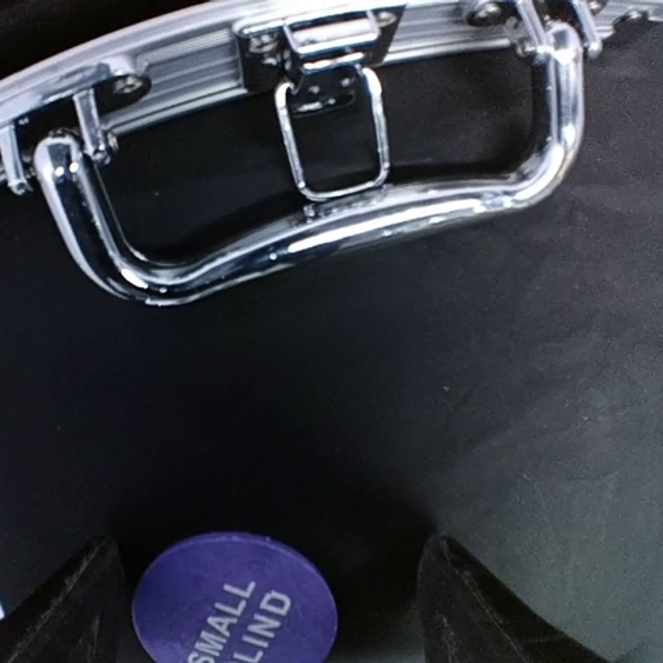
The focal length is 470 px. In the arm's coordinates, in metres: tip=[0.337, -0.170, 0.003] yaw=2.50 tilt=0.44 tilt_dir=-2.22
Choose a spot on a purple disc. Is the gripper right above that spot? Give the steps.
Purple disc: at (223, 597)
Where the gripper would land: (271, 563)
Gap right in the picture: about -0.010 m
Gap up in the picture: about -0.008 m
Picture right, in the arm's axes = (cos(yaw), sin(yaw)) = (cos(2.50), sin(2.50)) = (-0.801, 0.598)
Picture up, in the arm's axes = (-sin(yaw), cos(yaw)) = (-0.598, -0.801)
Move = gap right * picture right + gap up * picture up = -0.010 * (-0.801, 0.598) + (-0.008) * (-0.598, -0.801) = (0.013, 0.000) m
Goal = tip + move = (0.337, -0.170) + (0.013, 0.000) = (0.350, -0.170) m
Distance to move = sqrt(0.013^2 + 0.000^2) = 0.013 m
Lined up (within 0.02 m)? 0.013 < 0.02, so yes
